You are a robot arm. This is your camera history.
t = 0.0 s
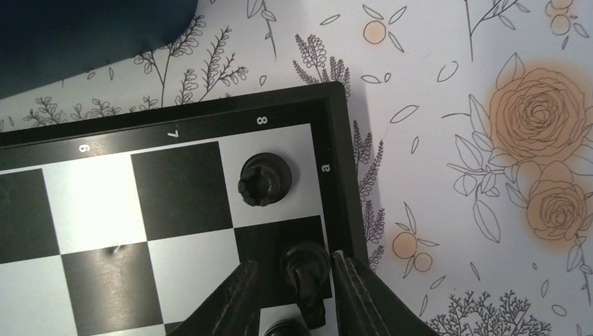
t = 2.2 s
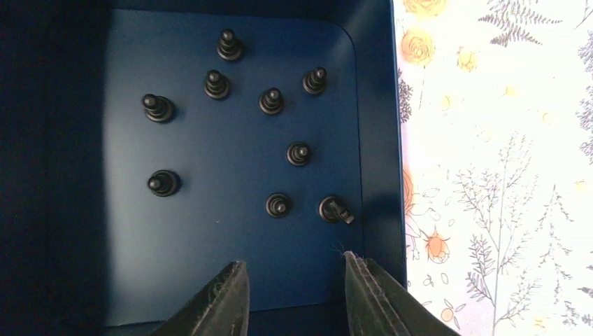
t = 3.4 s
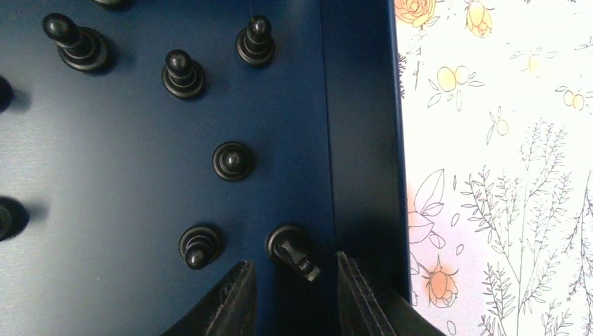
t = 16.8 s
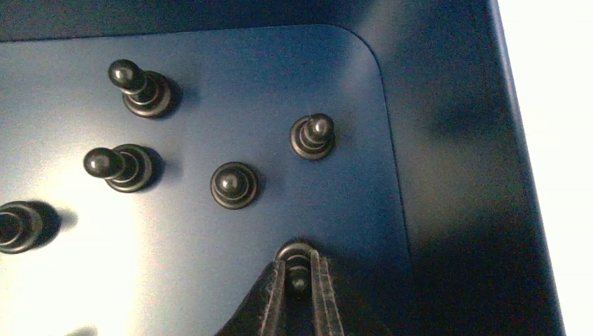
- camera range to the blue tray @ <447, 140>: 7.6 centimetres
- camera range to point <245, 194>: 9.6 centimetres
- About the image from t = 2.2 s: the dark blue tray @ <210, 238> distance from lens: 18.1 centimetres
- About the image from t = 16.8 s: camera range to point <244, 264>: 10.0 centimetres
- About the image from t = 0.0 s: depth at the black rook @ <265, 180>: 9.8 centimetres
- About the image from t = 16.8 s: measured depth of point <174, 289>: 9.7 centimetres
